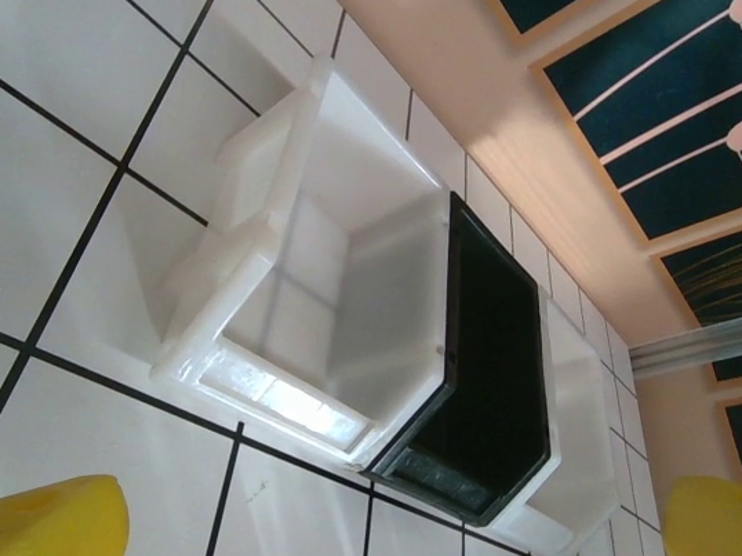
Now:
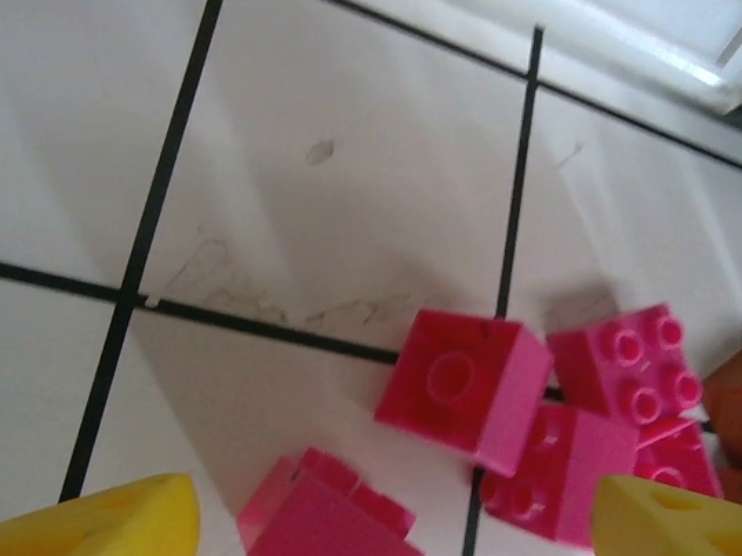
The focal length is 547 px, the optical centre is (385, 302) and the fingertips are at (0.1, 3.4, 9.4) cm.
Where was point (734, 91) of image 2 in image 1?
[355, 466]
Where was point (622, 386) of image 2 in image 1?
out of view
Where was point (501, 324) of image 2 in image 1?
out of view
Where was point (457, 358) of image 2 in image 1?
out of view
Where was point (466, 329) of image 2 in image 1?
out of view
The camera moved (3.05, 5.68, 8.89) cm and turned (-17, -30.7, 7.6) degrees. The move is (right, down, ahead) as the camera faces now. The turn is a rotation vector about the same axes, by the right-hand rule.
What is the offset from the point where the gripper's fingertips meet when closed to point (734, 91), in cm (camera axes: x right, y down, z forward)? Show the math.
In image 1: (355, 466)
Lens distortion: small
With the camera's turn undone = (355, 466) rotated by (17, 30.7, -7.6) degrees = (680, 287)
Disparity in y = 287 - 91 = 196 px
Pixels from centre = 287 - 302 = -15 px
Depth = (focal length * move down - pixels from centre * move ahead) / disparity = (547 * 5.68 - (-15) * 8.89) / 196 = (3106.96 - (-133.35)) / 196 = 3240.31 / 196 = 16.5 cm
Right of the camera ≈ 10.7 cm
Down from the camera ≈ -6.4 cm
Offset = (right, down, depth) - fingertips = (10.7, -6.4, 16.5) - (0.1, 3.4, 9.4) = (10.6, -9.8, 7.1) cm
Between the fingers? no
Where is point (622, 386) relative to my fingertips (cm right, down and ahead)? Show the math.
In image 1: out of view, so can't triangulate
Depth ≈ 14.8 cm
Right of the camera = (x - centre x) * depth / focal length = (622 - 385) * 14.8 / 547 = 6.4 cm
Down from the camera = (y - centre y) * depth / focal length = (386 - 302) * 14.8 / 547 = 2.3 cm
Offset = (right, down, depth) - fingertips = (6.4, 2.3, 14.8) - (0.1, 3.4, 9.4) = (6.3, -1.1, 5.4) cm
Between the fingers? no
